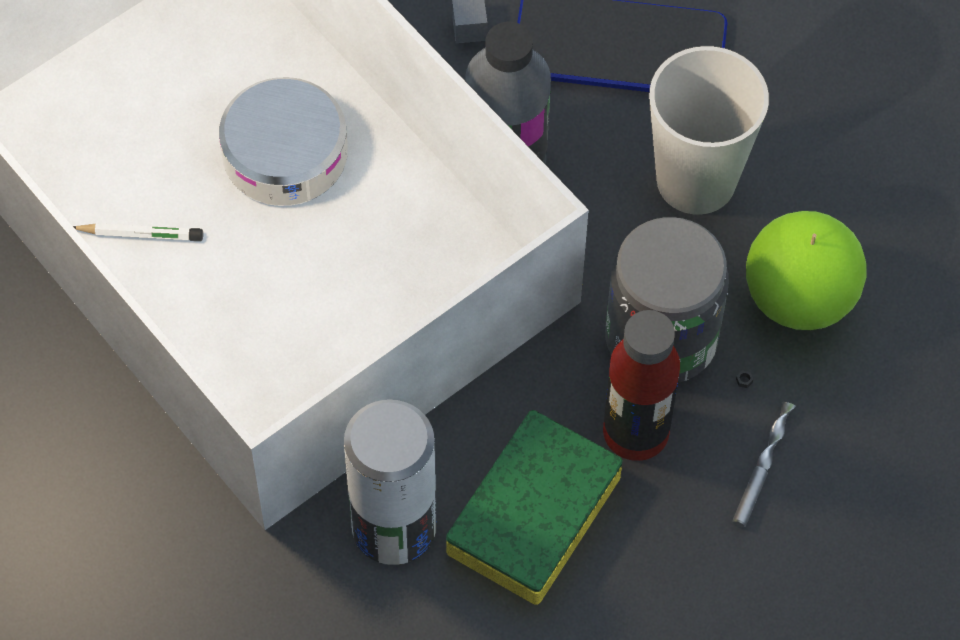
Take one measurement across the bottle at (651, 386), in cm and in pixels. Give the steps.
Physical size ≈ 4.2 cm
Edges: (608, 381), (676, 389)
Apparent size = sqrt((676 - 608)^2 + (389 - 381)^2) = 68 px
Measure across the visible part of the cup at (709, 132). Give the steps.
Physical size ≈ 6.9 cm
Edges: (651, 108), (750, 149)
Apparent size = sqrt((750 - 651)^2 + (149 - 108)^2) = 107 px
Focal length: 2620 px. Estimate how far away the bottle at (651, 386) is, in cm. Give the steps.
Distance from the camera = focal length * physical size / apparent size = 2620 * 4.2 / 68 = 161.8 cm
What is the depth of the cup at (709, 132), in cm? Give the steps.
Distance from the camera = focal length * physical size / apparent size = 2620 * 6.9 / 107 = 169.0 cm
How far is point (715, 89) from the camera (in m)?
1.727
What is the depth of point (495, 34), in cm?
166.1
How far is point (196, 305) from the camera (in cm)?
172.2
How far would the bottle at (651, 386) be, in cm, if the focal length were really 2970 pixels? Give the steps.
Distance from the camera = focal length * physical size / apparent size = 2970 * 4.2 / 68 = 183.4 cm
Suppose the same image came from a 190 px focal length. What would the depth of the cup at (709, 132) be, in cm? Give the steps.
Distance from the camera = focal length * physical size / apparent size = 190 * 6.9 / 107 = 12.3 cm
